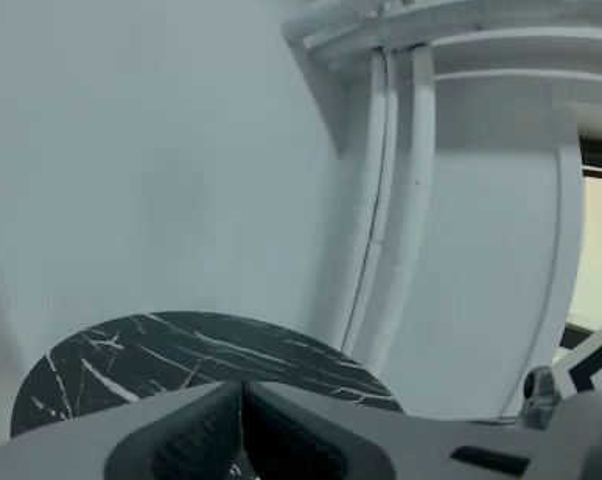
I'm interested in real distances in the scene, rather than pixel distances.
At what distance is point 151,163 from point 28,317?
2.025ft

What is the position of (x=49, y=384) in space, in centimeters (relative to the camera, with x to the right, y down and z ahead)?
(-45.4, 26.3, 22.3)

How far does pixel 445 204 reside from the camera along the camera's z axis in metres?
1.02

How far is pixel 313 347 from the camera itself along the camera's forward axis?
75.5 cm

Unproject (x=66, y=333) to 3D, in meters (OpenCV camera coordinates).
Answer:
(-0.705, 0.273, 0.453)

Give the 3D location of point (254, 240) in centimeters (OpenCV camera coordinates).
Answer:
(-19.7, -0.2, 99.6)

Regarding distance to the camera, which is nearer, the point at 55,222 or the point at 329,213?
the point at 55,222

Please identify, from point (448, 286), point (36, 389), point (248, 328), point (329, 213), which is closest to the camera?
point (36, 389)

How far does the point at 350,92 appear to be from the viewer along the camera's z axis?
1.39 meters

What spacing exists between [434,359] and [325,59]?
5.147 ft

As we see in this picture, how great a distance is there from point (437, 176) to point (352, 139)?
536 mm

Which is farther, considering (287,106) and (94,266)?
(287,106)

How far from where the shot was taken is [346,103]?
1.41 m

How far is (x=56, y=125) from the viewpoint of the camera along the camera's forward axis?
0.40 m

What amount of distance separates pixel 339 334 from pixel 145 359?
2.728 feet

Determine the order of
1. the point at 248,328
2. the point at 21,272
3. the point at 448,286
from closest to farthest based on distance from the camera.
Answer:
the point at 21,272 < the point at 248,328 < the point at 448,286

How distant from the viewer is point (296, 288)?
1265mm

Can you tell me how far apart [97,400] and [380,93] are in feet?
4.69

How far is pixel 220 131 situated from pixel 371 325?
38.41 inches

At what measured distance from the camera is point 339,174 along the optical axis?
1395mm

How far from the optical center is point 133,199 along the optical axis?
602 millimetres

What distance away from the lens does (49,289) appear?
1.369ft
